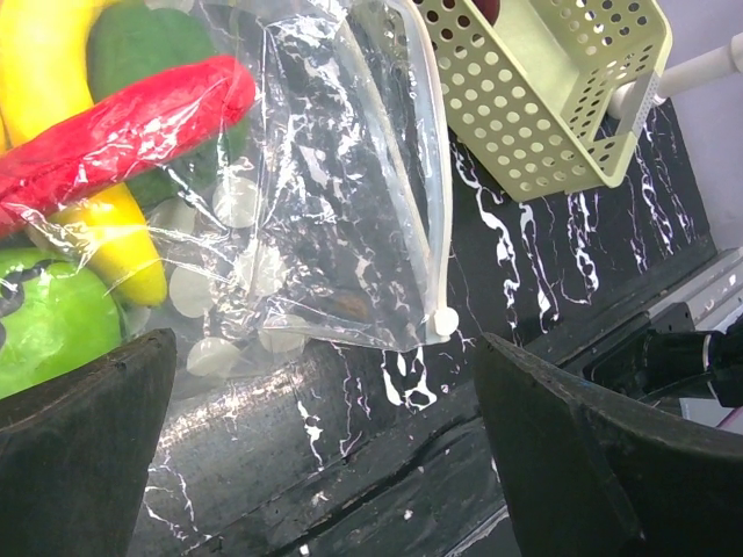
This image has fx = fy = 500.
If someone wants to set a spoon beside the red chili located at column 163, row 115 on the side opposite the gripper, which side, left or right, in the camera's view should they use?
A: right B: left
B
If the image is rotated 180 degrees, which side of the red chili located at column 163, row 115 does the yellow banana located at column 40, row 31 end up on: left or right?
A: right B: left
A
Seen through the front of a slide of this image, which side holds the pale green basket located at column 514, row 99, right or left?
A: left B: right
B
